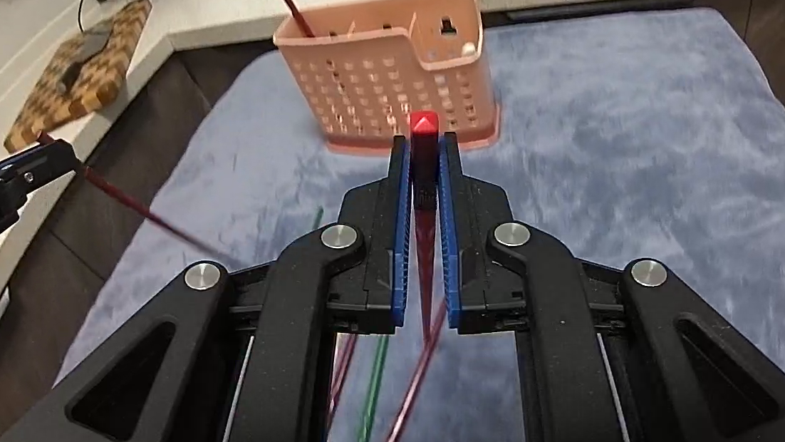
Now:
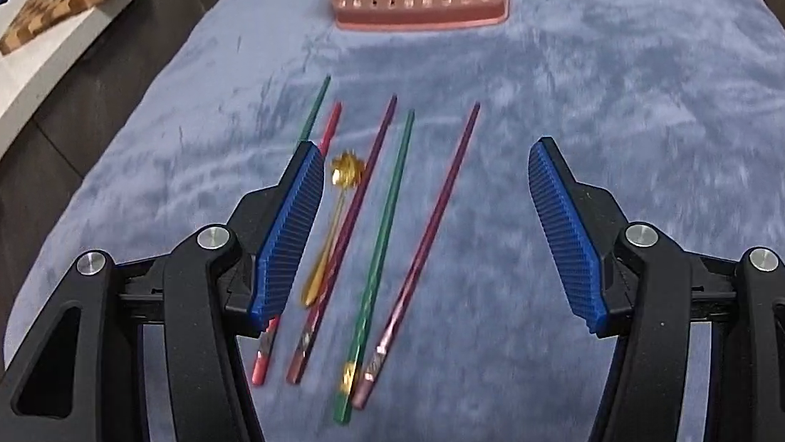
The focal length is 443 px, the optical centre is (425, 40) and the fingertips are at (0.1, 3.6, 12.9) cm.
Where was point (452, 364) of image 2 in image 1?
out of view
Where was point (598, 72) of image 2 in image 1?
[587, 203]
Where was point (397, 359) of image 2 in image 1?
out of view
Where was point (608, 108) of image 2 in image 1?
[595, 245]
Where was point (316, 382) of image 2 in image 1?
out of view
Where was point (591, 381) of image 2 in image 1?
out of view
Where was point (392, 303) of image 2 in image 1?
[385, 437]
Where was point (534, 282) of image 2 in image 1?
[513, 422]
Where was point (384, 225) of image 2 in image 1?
[376, 368]
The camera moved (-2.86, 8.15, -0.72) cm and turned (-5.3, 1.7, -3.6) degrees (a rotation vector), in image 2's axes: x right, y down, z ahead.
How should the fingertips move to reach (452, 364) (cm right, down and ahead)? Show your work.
In image 1: out of view, so can't triangulate
Estimated depth: about 19.3 cm
Right of the camera: about 1.5 cm
Down from the camera: about 17.6 cm
From the fingertips = (right, down, depth) - fingertips = (1.5, 17.6, 19.3) - (0.1, 3.6, 12.9) = (1.4, 14.0, 6.4) cm
Between the fingers? no
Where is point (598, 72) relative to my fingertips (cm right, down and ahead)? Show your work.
In image 1: (587, 203)
Lens distortion: too large to triangulate
Estimated depth: about 34.4 cm
Right of the camera: about 14.1 cm
Down from the camera: about 2.6 cm
From the fingertips = (right, down, depth) - fingertips = (14.1, 2.6, 34.4) - (0.1, 3.6, 12.9) = (14.0, -1.0, 21.5) cm
Between the fingers? no
